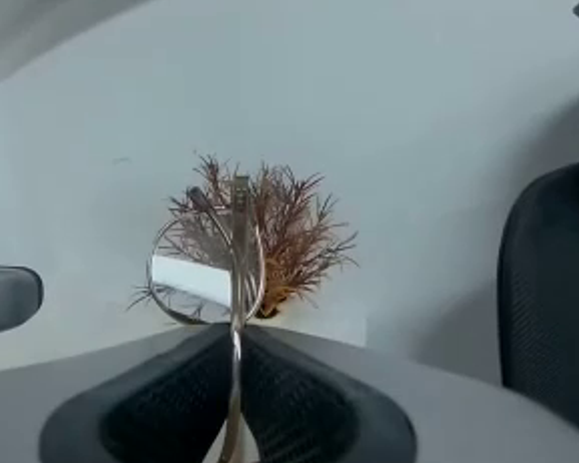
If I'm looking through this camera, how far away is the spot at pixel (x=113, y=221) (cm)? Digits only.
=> 56.0
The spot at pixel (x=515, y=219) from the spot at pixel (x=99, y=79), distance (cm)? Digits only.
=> 65.4
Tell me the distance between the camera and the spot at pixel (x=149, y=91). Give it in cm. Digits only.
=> 44.4
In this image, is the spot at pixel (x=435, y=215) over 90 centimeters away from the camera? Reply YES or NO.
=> NO
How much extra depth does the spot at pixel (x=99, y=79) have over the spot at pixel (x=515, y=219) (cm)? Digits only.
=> 27.6
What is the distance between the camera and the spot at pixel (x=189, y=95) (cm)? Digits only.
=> 42.8
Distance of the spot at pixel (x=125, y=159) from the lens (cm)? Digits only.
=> 50.4
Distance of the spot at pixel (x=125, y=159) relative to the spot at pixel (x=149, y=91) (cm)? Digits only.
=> 14.1
